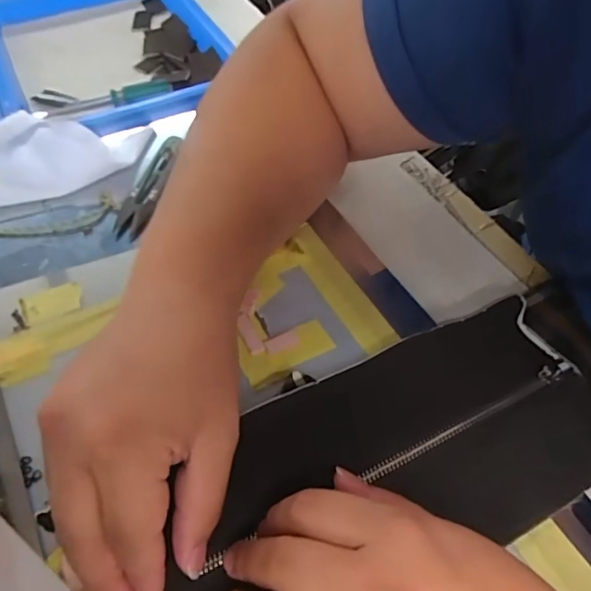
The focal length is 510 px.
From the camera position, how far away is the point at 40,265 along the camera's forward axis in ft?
1.146

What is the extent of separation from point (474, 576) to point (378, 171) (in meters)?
0.344

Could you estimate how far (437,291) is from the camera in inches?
14.47

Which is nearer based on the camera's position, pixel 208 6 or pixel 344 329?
pixel 344 329

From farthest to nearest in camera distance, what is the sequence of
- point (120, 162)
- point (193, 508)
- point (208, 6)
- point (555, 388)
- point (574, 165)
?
point (208, 6), point (120, 162), point (555, 388), point (574, 165), point (193, 508)

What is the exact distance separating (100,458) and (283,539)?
80 millimetres

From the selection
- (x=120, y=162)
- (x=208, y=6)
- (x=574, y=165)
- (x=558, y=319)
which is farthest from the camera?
(x=208, y=6)

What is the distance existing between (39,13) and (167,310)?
53.6 centimetres

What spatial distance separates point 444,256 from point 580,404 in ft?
0.468

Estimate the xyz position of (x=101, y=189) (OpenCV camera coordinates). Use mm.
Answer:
(-153, -83, 400)

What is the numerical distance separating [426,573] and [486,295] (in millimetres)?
238

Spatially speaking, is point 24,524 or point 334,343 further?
point 334,343

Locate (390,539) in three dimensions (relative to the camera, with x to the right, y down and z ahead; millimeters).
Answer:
(35, 90, 181)

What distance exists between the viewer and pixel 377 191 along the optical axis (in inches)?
17.21

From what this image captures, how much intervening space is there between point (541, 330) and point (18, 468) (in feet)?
1.067

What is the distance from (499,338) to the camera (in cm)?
32.7

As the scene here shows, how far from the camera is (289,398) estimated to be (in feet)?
0.921

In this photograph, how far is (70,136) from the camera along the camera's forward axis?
0.405m

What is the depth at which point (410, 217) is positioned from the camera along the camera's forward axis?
0.419m

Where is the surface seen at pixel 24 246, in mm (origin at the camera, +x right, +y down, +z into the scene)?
(-196, -35, 361)

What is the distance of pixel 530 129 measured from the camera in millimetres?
283

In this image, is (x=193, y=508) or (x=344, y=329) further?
(x=344, y=329)

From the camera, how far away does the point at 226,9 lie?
27.35 inches
